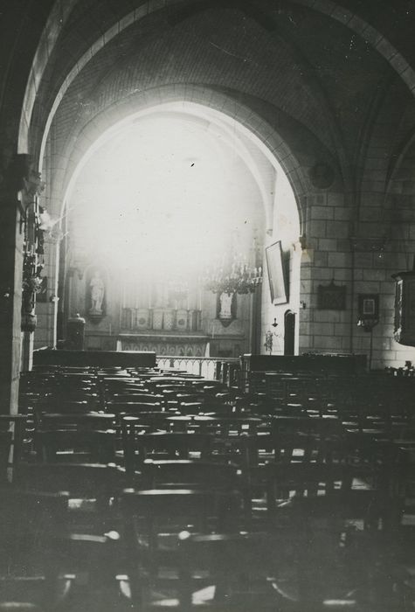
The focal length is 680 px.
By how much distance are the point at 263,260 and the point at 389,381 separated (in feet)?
51.3

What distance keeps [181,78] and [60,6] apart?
34.8 ft

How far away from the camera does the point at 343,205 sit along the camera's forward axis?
66.6 feet

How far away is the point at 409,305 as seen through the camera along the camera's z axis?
1403 cm

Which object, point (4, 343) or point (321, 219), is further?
point (321, 219)

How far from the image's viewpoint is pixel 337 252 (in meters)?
20.2

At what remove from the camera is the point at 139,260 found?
2633 cm

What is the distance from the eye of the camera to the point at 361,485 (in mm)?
6512

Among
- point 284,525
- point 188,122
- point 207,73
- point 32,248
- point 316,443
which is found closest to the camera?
point 284,525

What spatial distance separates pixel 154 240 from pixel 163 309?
8.78 feet

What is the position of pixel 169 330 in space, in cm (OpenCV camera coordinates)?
(-145, 96, 2625)

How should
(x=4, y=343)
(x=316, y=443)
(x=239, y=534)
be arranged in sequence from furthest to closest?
1. (x=4, y=343)
2. (x=316, y=443)
3. (x=239, y=534)

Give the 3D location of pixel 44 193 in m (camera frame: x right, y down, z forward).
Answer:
(-4.38, -3.03, 18.39)

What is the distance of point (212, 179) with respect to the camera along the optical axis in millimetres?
27188

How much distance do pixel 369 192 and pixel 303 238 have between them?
2.29m

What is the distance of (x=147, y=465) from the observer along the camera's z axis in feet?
11.8

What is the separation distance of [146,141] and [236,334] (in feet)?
27.5

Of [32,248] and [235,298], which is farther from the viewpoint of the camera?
[235,298]

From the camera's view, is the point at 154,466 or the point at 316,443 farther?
the point at 316,443

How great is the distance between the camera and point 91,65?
54.6ft

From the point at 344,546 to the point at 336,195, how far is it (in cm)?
1767

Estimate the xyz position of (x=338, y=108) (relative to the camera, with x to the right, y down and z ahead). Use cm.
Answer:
(364, -547, 1892)

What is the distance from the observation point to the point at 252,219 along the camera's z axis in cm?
2670
